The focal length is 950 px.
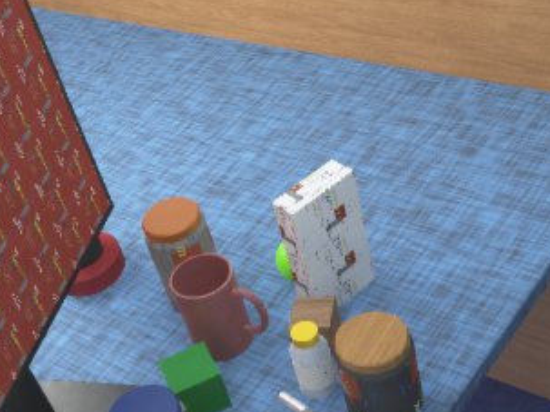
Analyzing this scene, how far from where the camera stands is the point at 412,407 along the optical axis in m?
1.002

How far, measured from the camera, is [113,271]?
129.2cm

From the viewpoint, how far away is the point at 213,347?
1.130 m

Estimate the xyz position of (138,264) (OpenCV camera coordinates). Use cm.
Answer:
(-19.2, 8.2, 132.4)

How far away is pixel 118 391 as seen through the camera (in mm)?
1129

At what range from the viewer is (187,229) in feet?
3.723

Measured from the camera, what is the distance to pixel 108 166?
60.35 inches

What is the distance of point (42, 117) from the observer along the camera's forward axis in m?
1.034

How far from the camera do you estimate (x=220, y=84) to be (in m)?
1.650

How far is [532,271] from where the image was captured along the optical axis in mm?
1156
